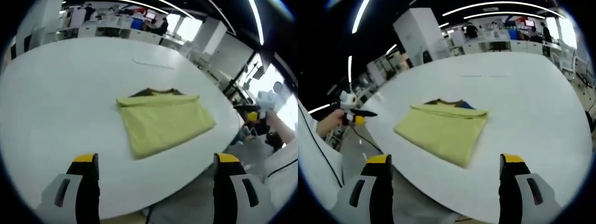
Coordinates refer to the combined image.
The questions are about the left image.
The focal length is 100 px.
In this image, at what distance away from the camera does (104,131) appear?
0.766 feet

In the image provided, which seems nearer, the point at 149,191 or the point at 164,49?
the point at 149,191

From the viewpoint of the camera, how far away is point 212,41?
286.7cm

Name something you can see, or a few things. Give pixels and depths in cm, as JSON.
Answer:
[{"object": "yellow garment", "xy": [165, 121], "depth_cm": 30.6}, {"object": "white table", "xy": [68, 94], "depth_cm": 25.8}]

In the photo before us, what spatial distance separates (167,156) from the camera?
24.3cm

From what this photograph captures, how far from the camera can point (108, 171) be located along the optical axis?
178 mm

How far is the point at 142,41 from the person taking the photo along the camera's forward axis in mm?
2027

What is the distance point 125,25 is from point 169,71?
2.127 metres

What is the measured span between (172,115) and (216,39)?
4.692 m

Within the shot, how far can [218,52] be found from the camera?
3.653 metres

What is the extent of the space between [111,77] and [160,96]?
20.6 centimetres

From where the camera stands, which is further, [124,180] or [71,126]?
[71,126]

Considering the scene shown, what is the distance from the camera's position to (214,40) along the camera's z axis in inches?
111.50

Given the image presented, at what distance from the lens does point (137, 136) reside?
0.799 feet

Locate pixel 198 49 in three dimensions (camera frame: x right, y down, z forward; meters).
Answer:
(2.079, -2.664, 3.460)

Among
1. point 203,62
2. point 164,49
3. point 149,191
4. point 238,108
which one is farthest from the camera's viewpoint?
point 203,62

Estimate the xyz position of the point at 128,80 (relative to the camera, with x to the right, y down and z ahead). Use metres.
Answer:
(-0.083, -0.125, 0.395)

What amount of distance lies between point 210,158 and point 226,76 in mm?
2546
